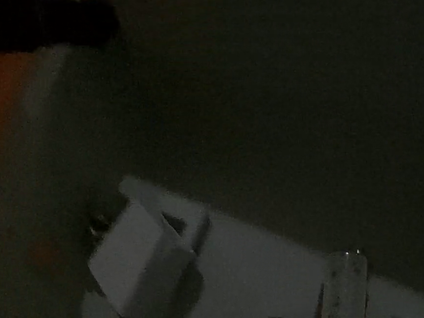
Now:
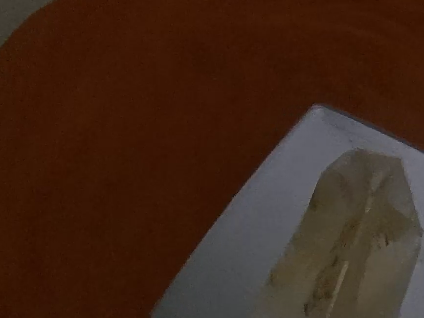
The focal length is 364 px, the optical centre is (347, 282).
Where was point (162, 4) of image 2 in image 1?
out of view
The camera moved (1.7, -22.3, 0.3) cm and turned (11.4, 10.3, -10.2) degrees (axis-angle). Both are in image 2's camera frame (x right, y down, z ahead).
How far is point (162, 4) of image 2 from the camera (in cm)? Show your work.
Match in image 1: out of view, so can't triangulate
Estimated depth ≈ 36.4 cm
